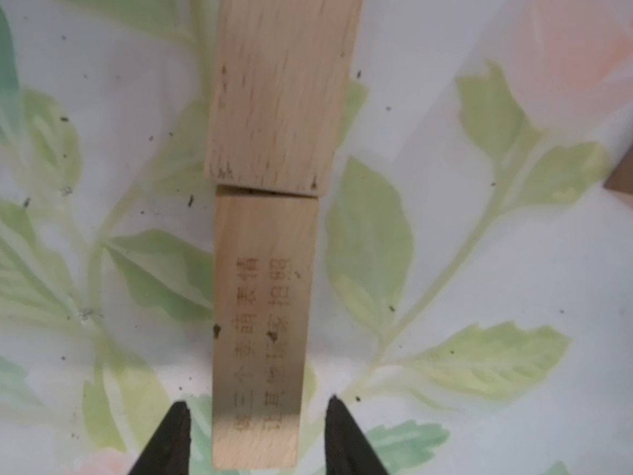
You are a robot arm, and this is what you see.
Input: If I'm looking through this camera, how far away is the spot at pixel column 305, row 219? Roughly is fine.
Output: ~3 in
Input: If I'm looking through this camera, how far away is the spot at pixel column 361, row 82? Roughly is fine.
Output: ~4 in
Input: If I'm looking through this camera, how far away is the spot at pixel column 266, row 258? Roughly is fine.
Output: ~3 in
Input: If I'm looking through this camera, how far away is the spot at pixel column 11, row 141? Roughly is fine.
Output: ~3 in
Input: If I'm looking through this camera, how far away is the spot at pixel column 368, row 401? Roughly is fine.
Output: ~5 in
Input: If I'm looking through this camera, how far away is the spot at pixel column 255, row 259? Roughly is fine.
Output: ~3 in
